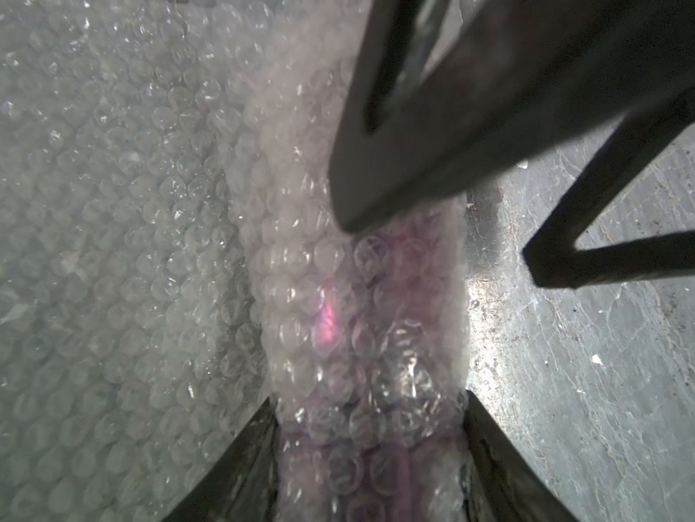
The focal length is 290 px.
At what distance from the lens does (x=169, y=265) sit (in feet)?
0.401

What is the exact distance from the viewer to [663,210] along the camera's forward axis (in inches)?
5.63

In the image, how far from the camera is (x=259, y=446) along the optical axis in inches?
3.24

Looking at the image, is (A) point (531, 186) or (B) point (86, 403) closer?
(B) point (86, 403)

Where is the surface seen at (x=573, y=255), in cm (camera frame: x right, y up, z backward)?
(6.2, 0.1, -7.5)

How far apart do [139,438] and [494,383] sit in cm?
14.4

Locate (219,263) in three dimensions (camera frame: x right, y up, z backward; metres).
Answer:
(-0.051, -0.001, -0.124)

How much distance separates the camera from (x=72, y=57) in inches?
4.98

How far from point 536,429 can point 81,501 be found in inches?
7.07

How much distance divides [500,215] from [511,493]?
0.349 feet

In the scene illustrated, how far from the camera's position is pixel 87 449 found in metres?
0.115

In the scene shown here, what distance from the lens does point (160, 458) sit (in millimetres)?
117

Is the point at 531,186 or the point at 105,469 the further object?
the point at 531,186

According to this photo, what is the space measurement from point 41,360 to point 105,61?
11.2 cm

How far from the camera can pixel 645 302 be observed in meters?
0.137

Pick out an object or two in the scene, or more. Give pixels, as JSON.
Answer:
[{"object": "wine bottle", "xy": [329, 324]}]

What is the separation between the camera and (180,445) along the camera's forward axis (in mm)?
117
